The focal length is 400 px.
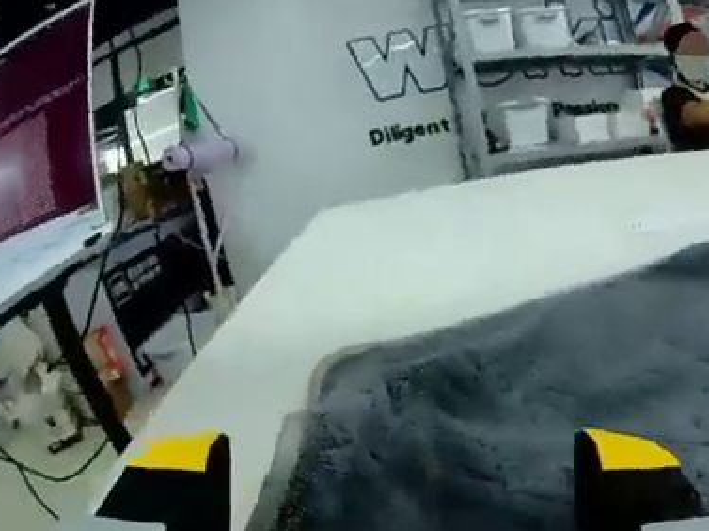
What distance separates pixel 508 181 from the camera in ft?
2.780

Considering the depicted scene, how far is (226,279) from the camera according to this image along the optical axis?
2683 millimetres

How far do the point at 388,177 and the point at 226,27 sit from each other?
1538mm

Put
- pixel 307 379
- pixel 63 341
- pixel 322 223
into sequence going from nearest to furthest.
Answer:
1. pixel 307 379
2. pixel 63 341
3. pixel 322 223

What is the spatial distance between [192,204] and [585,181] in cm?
222.1

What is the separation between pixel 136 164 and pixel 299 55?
4.122 ft

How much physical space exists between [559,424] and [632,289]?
13.8cm

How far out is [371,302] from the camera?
0.370 meters

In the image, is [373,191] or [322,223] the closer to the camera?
[322,223]

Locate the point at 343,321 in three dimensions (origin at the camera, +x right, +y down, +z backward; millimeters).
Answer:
(-10, 48, -346)

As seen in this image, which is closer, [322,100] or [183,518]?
[183,518]

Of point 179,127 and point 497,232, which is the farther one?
point 179,127

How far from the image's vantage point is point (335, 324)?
340 mm

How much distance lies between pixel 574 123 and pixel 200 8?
2.542 meters

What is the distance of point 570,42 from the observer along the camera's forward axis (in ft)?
5.928

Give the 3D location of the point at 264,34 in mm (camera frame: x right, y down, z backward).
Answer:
(-635, -1506, -2273)

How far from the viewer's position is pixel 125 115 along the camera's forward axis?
3.012m

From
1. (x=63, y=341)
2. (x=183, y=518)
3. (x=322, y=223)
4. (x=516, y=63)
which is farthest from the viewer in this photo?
(x=516, y=63)

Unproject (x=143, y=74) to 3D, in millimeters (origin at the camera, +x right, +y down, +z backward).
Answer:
(-1926, -1667, -2899)

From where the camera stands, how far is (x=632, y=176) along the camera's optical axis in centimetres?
66.2

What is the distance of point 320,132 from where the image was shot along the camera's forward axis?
98.55 inches

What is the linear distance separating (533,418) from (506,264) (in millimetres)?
239

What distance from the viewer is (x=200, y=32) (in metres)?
2.214
